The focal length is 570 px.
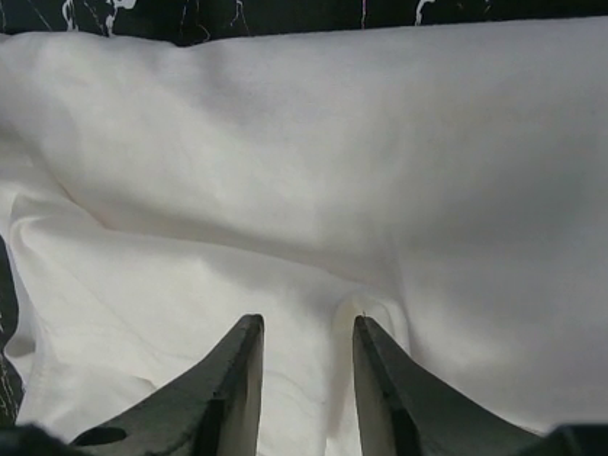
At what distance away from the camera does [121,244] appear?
21.2cm

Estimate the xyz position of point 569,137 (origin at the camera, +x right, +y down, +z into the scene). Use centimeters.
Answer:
(5.4, -1.8, 11.5)

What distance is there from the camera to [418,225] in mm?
146

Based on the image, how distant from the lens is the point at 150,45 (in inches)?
7.36

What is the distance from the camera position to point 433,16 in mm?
139

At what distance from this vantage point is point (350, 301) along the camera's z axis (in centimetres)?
16.0

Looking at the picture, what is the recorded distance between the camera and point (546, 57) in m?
0.113

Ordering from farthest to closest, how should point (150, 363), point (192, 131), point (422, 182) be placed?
1. point (150, 363)
2. point (192, 131)
3. point (422, 182)

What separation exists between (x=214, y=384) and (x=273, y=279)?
0.078 m

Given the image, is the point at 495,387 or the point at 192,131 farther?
the point at 192,131

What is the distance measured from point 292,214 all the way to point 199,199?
0.043 meters

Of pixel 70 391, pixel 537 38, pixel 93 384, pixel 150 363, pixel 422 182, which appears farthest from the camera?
pixel 70 391

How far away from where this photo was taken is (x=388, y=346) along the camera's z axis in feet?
0.387

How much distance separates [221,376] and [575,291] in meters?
0.082

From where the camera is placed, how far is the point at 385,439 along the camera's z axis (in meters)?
0.085

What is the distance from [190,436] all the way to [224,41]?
128 millimetres

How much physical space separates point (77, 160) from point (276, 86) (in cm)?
12.7

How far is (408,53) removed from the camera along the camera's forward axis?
0.132 meters

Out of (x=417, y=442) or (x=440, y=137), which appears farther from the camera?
(x=440, y=137)

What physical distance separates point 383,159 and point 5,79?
0.197 metres

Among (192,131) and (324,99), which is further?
(192,131)

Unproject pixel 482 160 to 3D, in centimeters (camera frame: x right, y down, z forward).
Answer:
(4.0, -1.5, 12.8)

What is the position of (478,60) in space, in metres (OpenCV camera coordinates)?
(0.037, -0.036, 0.122)
